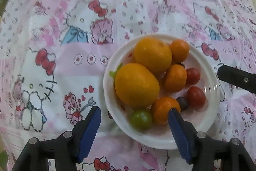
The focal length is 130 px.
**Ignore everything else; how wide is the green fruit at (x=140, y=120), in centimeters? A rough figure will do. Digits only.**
3

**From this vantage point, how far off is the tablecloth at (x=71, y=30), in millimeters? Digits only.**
207

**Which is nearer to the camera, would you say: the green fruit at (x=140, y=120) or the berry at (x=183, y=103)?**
green fruit

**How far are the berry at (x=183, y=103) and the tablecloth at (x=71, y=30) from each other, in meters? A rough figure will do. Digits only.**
0.23

